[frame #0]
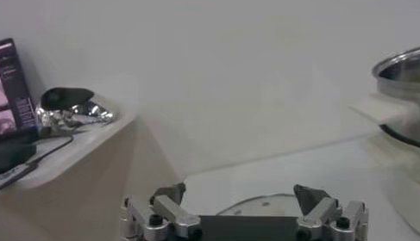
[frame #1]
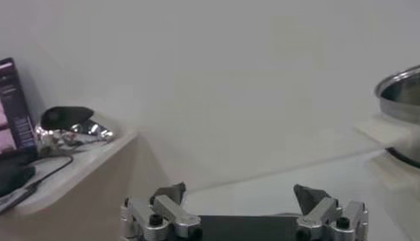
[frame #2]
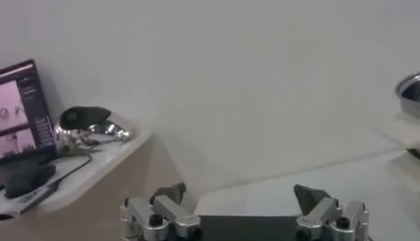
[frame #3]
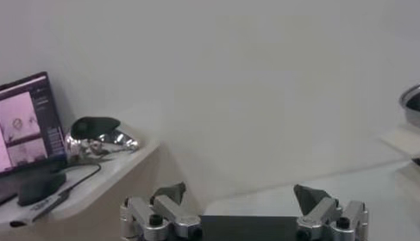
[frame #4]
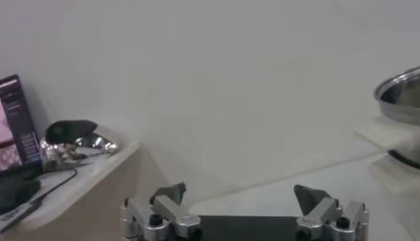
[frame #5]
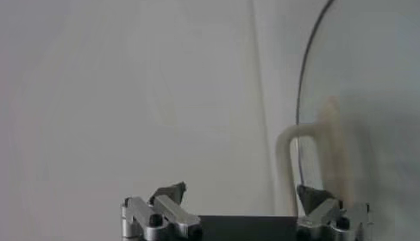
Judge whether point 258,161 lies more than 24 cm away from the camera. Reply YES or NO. YES.
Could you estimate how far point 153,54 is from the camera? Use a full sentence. Looking through the camera, point 153,54 is about 52.1 cm away.
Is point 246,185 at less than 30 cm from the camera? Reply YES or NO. NO.
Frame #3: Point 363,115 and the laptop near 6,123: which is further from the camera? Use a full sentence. When point 363,115 and the laptop near 6,123 are compared by camera distance, the farther is the laptop near 6,123.
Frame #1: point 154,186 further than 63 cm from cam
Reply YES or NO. YES.
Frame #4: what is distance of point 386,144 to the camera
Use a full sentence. The scene depth at point 386,144 is 28.7 cm.
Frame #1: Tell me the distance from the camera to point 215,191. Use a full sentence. From where the picture was taken, point 215,191 is about 73.1 cm away.
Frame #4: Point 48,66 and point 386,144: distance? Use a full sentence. distance from point 48,66 to point 386,144 is roughly 77.6 cm
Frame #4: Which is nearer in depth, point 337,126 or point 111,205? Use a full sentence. Comparing point 337,126 with point 111,205, the nearer to the camera is point 337,126.
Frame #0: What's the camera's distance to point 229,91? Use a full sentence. The depth of point 229,91 is 70.2 cm.
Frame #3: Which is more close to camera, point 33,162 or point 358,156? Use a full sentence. Of point 33,162 and point 358,156, the shallower in depth is point 358,156.
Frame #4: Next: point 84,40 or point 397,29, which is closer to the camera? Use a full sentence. Between point 84,40 and point 397,29, the one that comes first in depth is point 397,29.
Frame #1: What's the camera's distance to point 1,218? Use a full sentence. Relative to the camera, point 1,218 sits at a depth of 41.5 cm.
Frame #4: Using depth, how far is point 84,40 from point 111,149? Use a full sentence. The vector from point 84,40 to point 111,149 has a length of 27.9 cm.
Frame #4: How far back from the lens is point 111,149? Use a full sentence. From the look of it, point 111,149 is 69.7 cm from the camera.
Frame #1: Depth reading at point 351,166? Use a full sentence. The photo places point 351,166 at a depth of 62.7 cm.
